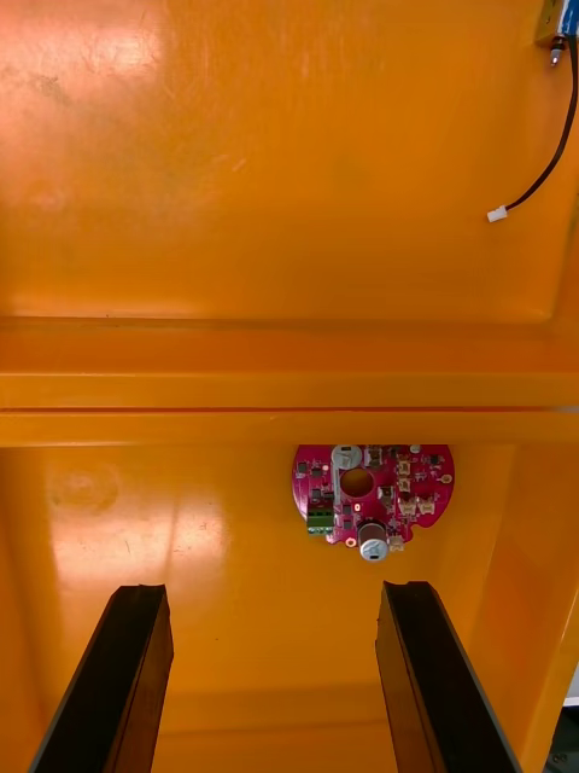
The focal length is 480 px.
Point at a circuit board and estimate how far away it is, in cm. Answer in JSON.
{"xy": [401, 489], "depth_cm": 26.7}
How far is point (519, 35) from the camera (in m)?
0.207
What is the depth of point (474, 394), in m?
0.194
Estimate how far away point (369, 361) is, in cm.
19.9
